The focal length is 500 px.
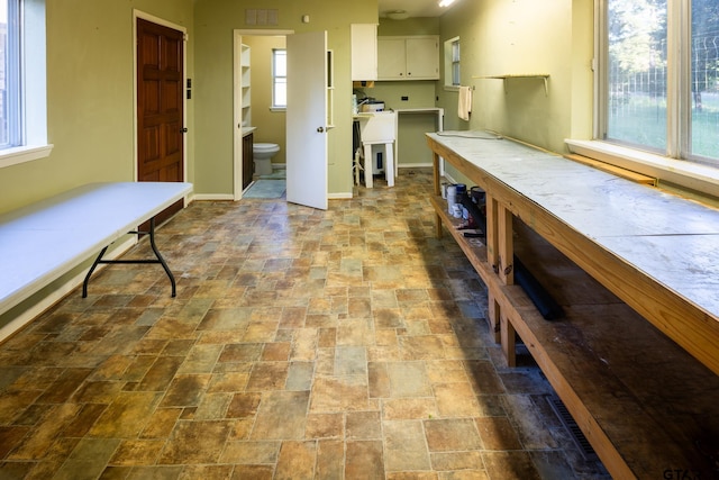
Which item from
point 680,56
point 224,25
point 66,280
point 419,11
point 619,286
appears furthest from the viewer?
point 419,11

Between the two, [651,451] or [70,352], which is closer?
[651,451]

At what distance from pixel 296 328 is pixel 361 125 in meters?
5.01

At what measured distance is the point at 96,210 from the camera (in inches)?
110

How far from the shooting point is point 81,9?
3.58m

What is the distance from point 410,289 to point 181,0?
4559 mm

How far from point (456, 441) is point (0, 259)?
1.85 metres

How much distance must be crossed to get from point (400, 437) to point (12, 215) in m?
2.27

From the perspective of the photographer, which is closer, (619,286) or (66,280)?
(619,286)

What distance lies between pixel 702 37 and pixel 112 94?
4104mm

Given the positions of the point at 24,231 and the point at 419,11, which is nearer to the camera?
the point at 24,231

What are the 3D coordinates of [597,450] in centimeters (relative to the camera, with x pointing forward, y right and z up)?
(147, 69, -61)

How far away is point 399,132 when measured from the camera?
29.9ft

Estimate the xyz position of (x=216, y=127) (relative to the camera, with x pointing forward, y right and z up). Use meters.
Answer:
(6.49, -1.85, 1.45)

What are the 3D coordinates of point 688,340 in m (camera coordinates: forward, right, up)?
(1.06, 0.69, -0.21)

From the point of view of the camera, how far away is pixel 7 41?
9.91 ft

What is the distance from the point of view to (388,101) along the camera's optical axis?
29.0 ft

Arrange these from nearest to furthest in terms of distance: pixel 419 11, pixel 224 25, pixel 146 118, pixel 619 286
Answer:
pixel 619 286 → pixel 146 118 → pixel 224 25 → pixel 419 11

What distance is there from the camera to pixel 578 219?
67.9 inches

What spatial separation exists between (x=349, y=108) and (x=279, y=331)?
4.29 metres

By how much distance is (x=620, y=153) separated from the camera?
289cm

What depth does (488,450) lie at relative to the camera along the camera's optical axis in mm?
1886

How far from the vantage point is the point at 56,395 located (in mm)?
2252
